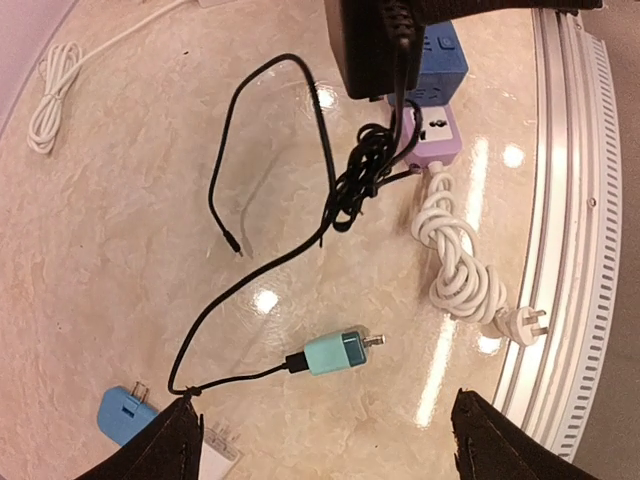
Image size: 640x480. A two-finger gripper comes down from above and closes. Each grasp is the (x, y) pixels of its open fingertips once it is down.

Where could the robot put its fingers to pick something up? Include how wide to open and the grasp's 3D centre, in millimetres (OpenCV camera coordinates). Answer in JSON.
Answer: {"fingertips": [[315, 324], [330, 381]], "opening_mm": 51, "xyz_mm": [2, 96, 292]}

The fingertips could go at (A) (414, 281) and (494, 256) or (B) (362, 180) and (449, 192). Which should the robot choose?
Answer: A

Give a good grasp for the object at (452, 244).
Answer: [[420, 277], [484, 244]]

